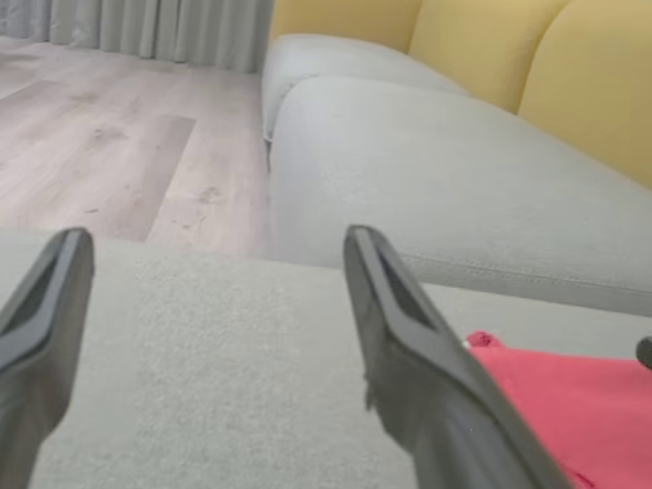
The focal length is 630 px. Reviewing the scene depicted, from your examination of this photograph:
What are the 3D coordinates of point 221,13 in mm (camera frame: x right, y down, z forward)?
(-602, -1346, 3540)

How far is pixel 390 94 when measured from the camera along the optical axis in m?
1.421

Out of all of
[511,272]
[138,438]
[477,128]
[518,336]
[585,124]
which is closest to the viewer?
[138,438]

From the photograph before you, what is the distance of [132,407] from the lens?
0.296 metres

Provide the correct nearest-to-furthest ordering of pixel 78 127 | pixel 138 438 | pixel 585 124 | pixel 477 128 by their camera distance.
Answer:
pixel 138 438 → pixel 477 128 → pixel 585 124 → pixel 78 127

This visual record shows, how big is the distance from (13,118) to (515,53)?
156.3 centimetres

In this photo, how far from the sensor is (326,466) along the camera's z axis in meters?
0.289

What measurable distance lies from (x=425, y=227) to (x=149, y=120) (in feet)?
5.831

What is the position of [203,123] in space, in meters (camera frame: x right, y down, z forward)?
(-0.472, -0.469, 2.371)

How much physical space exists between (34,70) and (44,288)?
299.0 centimetres

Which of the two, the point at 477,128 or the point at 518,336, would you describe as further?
the point at 477,128

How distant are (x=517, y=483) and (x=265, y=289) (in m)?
0.381

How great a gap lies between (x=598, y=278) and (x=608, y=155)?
68.7 cm

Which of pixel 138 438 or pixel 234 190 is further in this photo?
pixel 234 190

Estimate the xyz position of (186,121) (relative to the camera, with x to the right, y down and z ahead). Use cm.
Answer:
(-52.8, -46.7, 232.3)

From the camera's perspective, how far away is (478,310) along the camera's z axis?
48.4cm

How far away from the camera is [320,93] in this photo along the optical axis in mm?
1416

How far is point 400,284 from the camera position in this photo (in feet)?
0.320

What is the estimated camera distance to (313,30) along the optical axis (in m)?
2.848

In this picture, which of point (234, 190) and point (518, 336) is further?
point (234, 190)

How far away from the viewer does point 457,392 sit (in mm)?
79

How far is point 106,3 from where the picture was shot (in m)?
3.425

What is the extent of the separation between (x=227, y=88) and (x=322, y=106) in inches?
76.64
